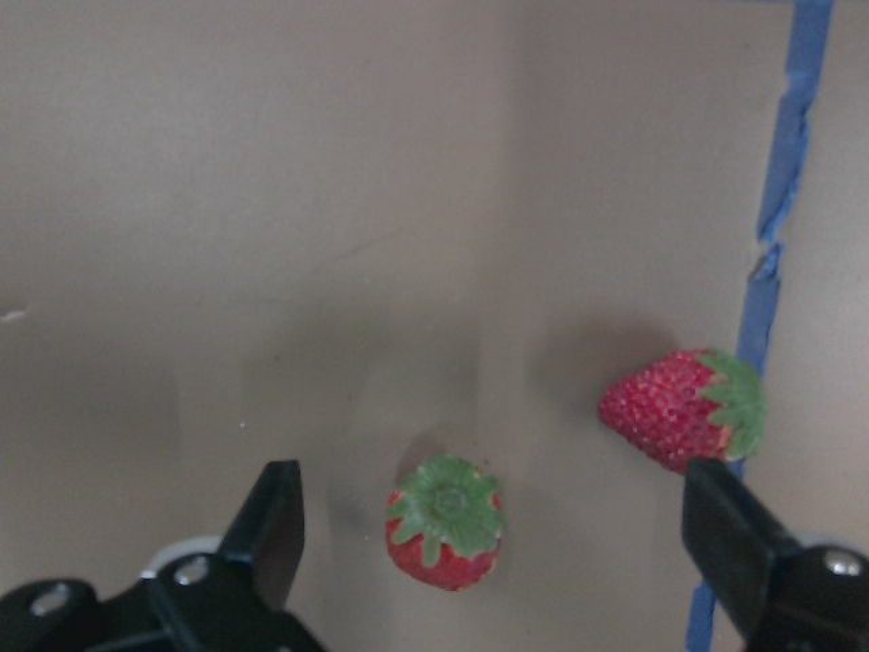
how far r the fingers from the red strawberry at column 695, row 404 Roughly 5.2 centimetres
